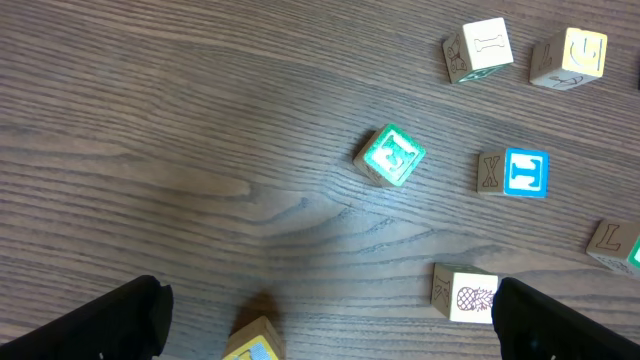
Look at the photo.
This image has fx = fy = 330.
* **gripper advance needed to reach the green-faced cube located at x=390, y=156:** 0.12 m.
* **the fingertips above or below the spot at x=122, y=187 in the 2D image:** Below.
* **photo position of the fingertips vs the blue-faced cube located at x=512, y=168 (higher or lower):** Lower.
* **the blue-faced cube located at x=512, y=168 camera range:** 0.21 m.
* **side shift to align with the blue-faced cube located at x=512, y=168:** Right by 0.12 m.
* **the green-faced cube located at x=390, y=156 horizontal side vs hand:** Right.
